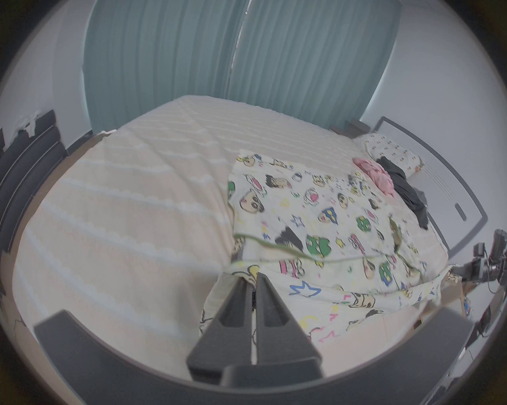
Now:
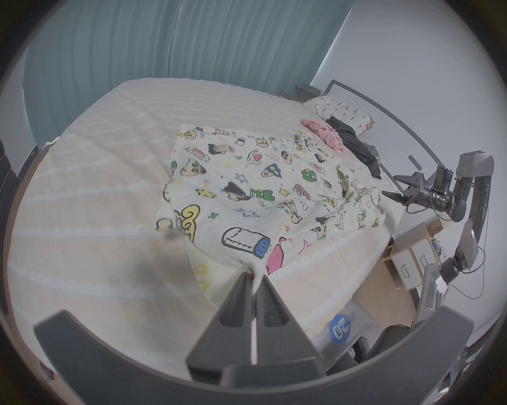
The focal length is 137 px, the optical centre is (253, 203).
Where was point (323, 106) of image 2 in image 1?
[373, 144]
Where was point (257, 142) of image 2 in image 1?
[314, 180]
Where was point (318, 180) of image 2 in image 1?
[372, 230]
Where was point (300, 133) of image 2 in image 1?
[355, 174]
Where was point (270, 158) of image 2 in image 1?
[327, 199]
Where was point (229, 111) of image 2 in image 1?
[286, 142]
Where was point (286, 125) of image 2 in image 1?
[339, 163]
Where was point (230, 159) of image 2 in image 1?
[287, 196]
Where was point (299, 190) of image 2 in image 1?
[354, 241]
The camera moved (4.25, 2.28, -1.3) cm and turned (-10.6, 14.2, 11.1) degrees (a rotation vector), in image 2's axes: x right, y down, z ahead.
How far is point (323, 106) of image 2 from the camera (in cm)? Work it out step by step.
Same point in image 1: (373, 144)
Lens distortion: too large to triangulate
Depth by eye ≈ 107.1 cm
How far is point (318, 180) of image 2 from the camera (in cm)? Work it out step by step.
Same point in image 1: (372, 230)
Lens distortion: too large to triangulate
Depth by eye ≈ 34.6 cm
